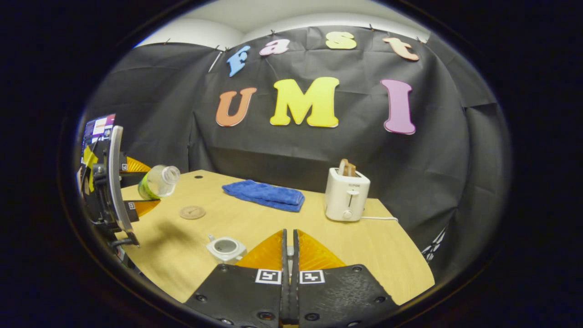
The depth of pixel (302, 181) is 70.2 cm.
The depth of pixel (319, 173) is 66.1 cm.
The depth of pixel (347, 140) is 58.5 cm.
